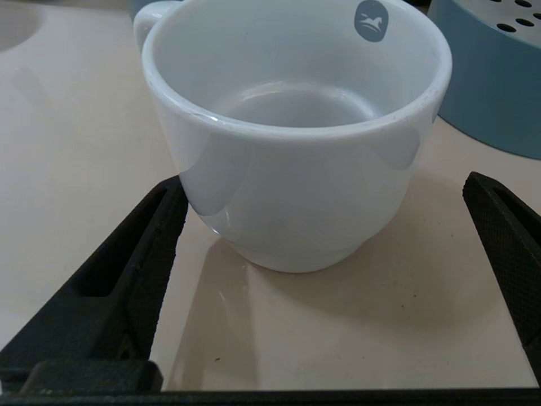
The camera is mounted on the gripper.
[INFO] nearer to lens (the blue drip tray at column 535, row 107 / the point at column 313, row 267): the point at column 313, row 267
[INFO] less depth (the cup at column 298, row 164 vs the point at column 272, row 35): the cup at column 298, row 164
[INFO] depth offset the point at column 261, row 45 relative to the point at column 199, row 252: -2.7cm
